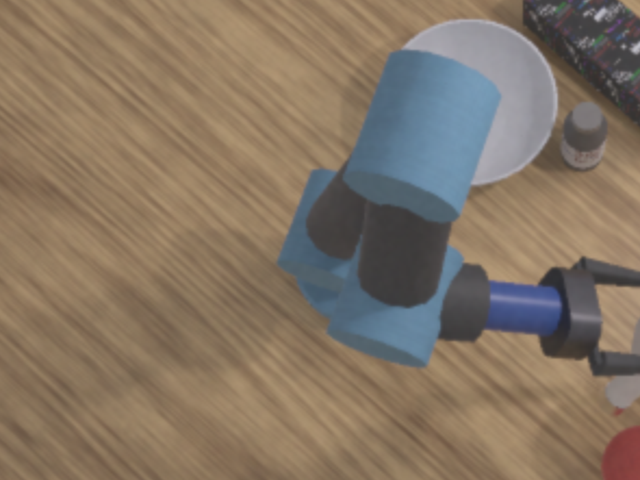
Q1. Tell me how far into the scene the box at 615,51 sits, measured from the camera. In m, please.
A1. 1.53 m.

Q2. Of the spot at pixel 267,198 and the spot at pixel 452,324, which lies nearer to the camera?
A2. The spot at pixel 452,324.

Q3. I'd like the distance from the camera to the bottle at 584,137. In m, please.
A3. 1.48 m.

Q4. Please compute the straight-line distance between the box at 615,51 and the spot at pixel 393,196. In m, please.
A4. 0.58 m.

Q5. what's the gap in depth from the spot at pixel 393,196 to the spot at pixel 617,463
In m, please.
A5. 0.37 m.

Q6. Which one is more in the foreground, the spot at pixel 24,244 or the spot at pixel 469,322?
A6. The spot at pixel 469,322.

